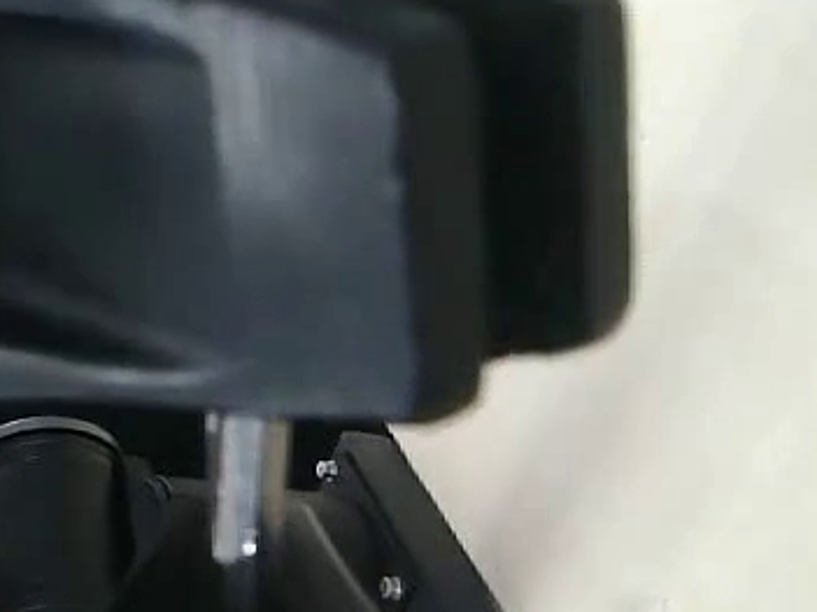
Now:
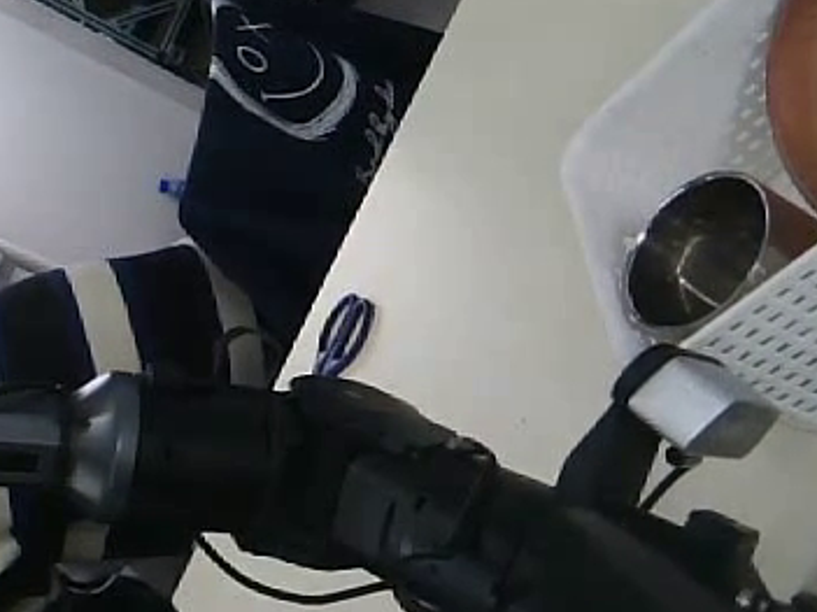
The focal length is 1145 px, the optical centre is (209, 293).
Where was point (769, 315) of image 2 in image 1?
out of view
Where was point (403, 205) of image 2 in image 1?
out of view
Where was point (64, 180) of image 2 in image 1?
out of view
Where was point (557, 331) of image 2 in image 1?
out of view
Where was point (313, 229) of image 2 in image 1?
out of view
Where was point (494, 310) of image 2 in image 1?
out of view
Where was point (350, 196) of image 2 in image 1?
out of view
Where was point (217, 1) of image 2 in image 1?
out of view
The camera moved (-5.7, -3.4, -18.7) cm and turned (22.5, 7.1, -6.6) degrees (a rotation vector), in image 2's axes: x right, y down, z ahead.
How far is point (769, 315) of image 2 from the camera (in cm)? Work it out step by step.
Same point in image 1: out of view, so can't triangulate
Depth by eye ≈ 40.2 cm
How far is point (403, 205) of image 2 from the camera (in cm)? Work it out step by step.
Same point in image 1: out of view, so can't triangulate
Depth by eye ≈ 85.6 cm
